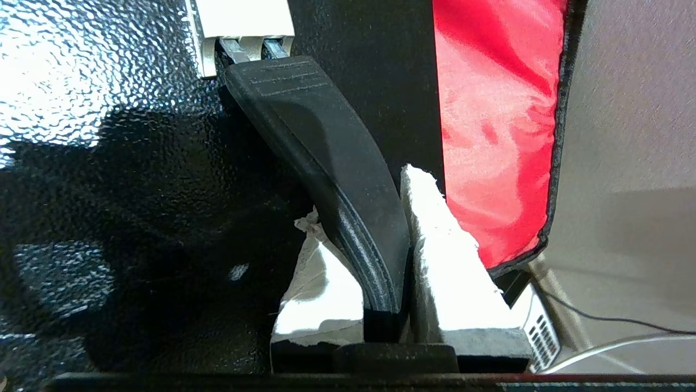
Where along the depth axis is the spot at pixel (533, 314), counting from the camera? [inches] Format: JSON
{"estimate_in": 20.4}

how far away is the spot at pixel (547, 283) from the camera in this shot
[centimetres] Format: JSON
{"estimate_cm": 49.2}

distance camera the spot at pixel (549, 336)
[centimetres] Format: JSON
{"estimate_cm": 54.3}

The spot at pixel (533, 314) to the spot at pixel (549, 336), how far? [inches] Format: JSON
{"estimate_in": 2.5}

